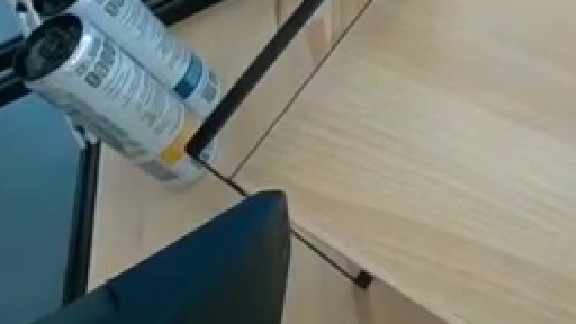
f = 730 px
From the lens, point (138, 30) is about 0.57 m away.
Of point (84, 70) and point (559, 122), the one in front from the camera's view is point (559, 122).
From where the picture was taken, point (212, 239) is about 0.09 m away.
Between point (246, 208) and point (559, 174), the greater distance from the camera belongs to point (559, 174).
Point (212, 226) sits 0.10 m from the camera.
